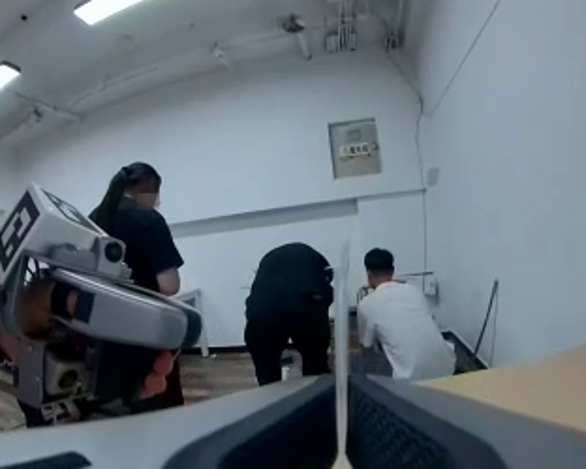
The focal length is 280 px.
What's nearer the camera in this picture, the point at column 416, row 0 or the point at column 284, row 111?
the point at column 416, row 0
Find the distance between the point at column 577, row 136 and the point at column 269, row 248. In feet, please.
about 7.9 feet
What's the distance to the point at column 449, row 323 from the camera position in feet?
about 6.9 feet
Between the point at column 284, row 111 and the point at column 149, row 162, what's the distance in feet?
about 5.1 feet
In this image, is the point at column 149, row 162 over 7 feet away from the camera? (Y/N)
Y
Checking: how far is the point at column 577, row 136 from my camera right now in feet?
about 2.0 feet
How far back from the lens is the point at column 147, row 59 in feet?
about 8.2 feet
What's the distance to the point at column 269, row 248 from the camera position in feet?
about 8.9 feet
